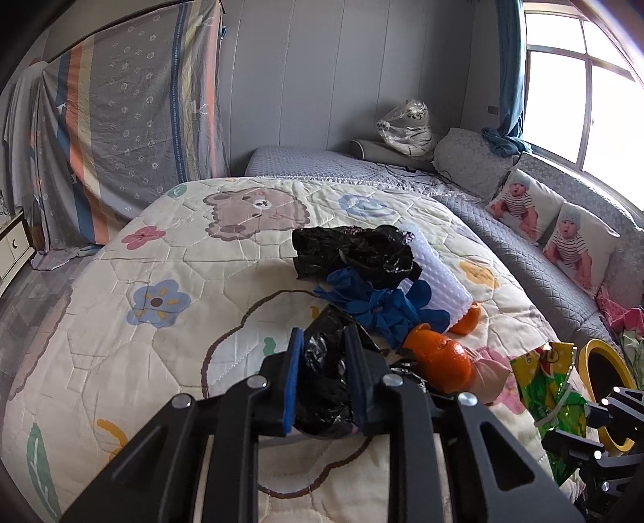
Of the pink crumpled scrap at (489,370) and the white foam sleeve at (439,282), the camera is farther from the white foam sleeve.
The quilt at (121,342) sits 173 mm from the camera.
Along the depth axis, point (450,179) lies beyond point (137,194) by 493 mm.
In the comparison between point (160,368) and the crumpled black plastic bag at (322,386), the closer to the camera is the crumpled black plastic bag at (322,386).
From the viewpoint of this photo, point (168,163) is 1166 mm away.
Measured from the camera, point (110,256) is 274 mm away.
